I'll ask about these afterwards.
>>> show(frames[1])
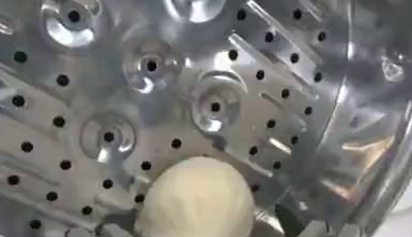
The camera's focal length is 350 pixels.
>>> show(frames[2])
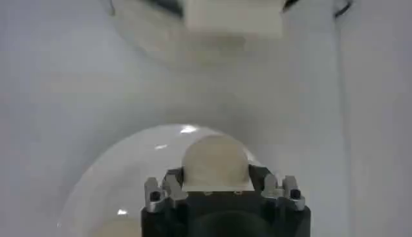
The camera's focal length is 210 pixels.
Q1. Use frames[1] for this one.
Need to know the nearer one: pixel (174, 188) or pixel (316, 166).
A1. pixel (174, 188)

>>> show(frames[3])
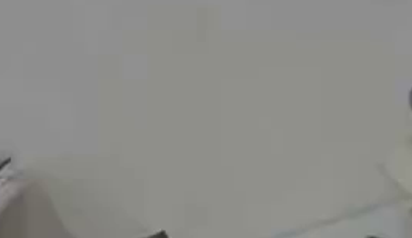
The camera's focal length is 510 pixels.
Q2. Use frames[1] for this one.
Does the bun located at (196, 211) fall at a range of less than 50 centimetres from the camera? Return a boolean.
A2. true

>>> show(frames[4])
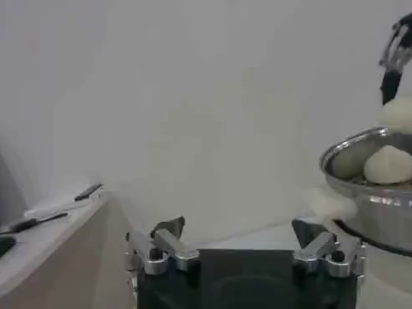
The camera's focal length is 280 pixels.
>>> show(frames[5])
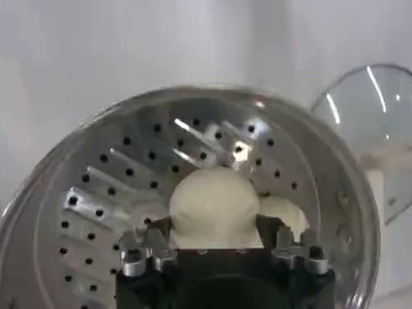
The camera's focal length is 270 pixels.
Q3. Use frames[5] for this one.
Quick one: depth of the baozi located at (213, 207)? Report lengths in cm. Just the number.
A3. 19.3

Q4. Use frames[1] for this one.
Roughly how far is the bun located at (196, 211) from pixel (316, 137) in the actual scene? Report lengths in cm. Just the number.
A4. 11.2

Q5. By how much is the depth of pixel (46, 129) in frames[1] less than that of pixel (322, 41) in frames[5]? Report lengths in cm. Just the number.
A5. 22.9

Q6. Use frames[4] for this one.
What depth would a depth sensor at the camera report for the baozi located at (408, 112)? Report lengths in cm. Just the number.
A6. 30.7

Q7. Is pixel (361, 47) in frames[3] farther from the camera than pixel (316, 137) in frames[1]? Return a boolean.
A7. true

